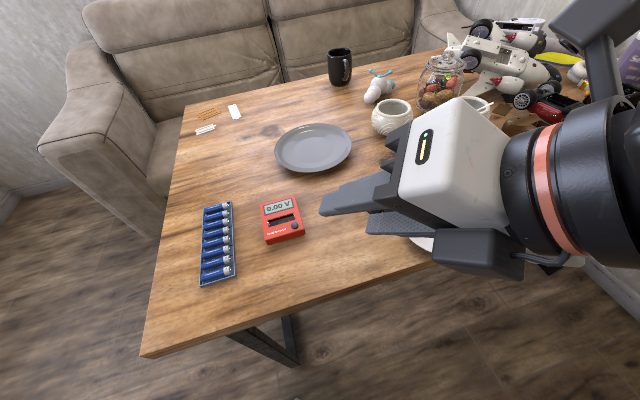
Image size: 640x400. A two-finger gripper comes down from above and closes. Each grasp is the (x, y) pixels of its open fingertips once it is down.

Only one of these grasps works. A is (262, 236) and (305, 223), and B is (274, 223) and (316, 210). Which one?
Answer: A

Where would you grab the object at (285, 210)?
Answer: [[260, 227], [303, 214]]

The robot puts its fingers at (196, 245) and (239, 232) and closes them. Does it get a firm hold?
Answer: Yes

